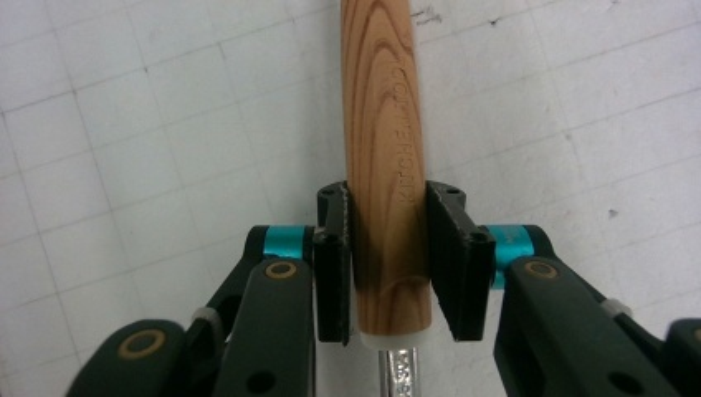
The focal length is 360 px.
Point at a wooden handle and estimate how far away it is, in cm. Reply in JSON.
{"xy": [384, 156], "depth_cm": 8.5}
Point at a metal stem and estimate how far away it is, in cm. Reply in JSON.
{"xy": [400, 373], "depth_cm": 8.4}
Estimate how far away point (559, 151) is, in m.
0.110
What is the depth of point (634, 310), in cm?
11.0
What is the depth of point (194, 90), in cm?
11.0
